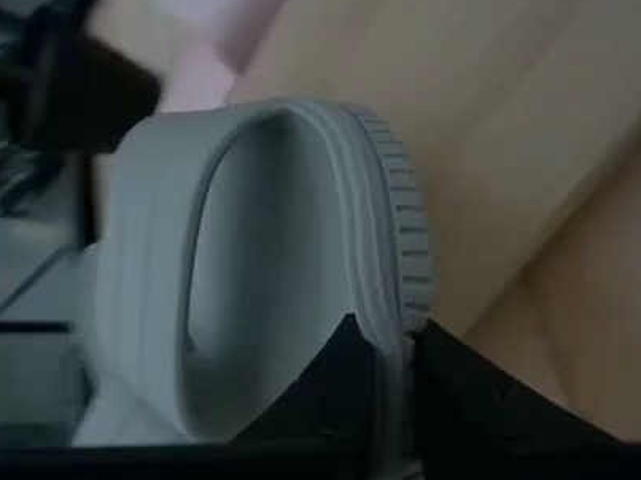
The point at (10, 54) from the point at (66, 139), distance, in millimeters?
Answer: 106 mm
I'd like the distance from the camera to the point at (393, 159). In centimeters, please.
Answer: 10.7 cm
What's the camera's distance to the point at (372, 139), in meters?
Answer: 0.110 m
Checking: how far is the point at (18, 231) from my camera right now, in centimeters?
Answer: 380.4 cm
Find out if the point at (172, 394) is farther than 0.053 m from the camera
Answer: Yes
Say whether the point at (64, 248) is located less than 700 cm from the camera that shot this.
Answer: Yes
